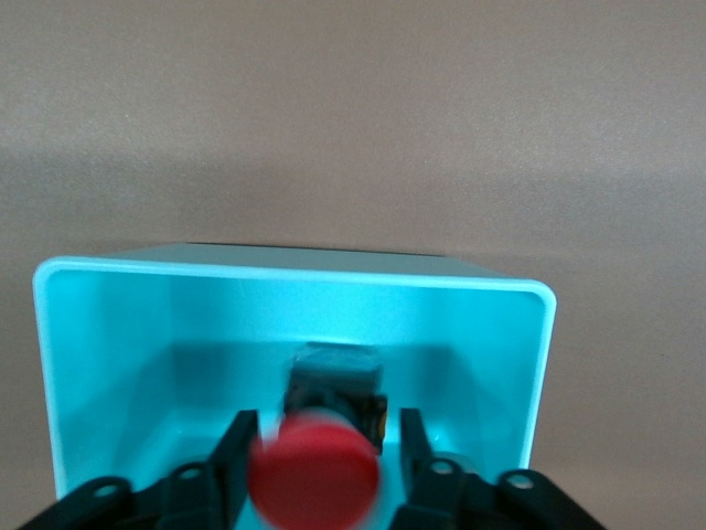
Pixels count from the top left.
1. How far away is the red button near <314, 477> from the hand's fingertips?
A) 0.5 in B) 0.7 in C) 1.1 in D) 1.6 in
D) 1.6 in
